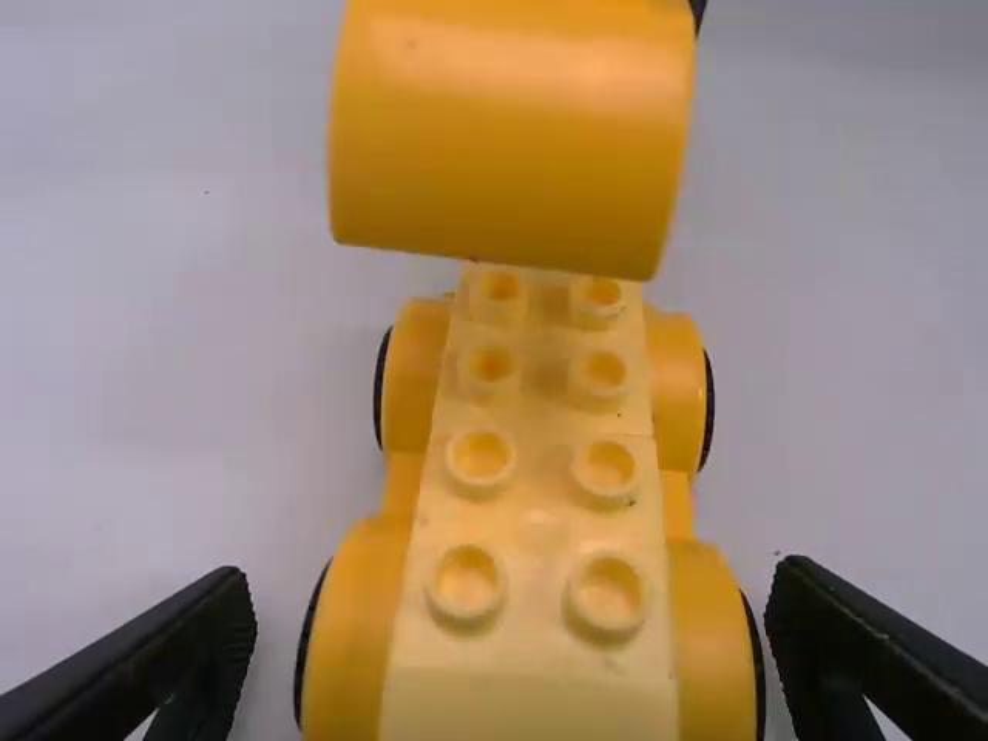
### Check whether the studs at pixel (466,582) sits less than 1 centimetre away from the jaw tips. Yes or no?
no

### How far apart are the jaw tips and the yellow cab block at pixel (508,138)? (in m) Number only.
0.068

